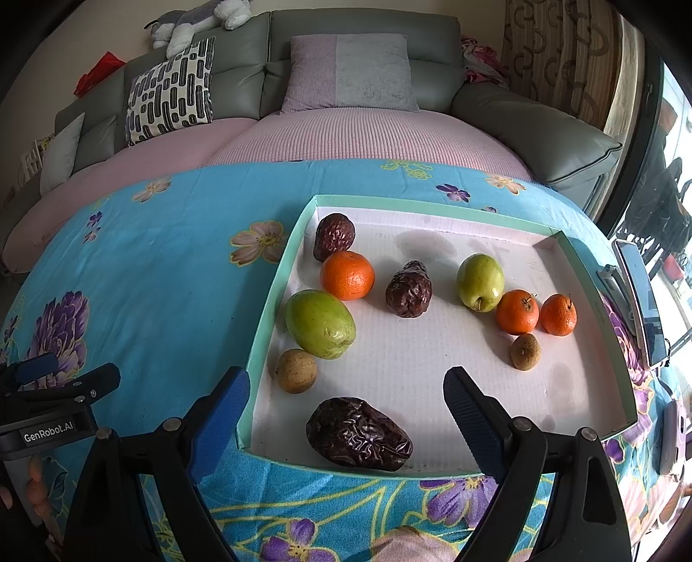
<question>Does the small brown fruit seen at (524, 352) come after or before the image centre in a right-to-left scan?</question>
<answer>Before.</answer>
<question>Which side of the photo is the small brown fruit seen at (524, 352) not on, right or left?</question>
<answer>Left.</answer>
